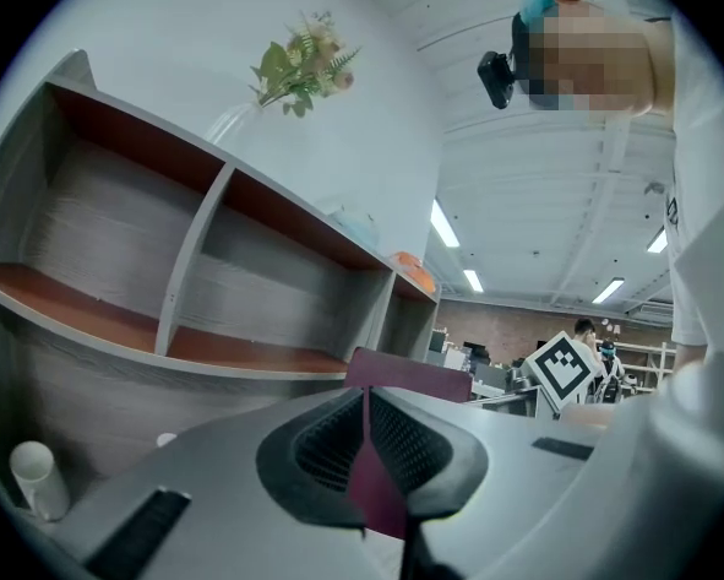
<question>What's the range from the camera to pixel <528, 287>? (in inches)</question>
<answer>It's 129.1 in away.</answer>
<question>In the actual world, pixel <439, 391> is how far from pixel <369, 228>? (in inches)</question>
<answer>Straight line: 11.3 in.</answer>
<question>Estimate the depth separation of pixel <376, 133> relative to pixel <254, 377>. (in inches)</question>
<answer>Estimated 11.5 in.</answer>
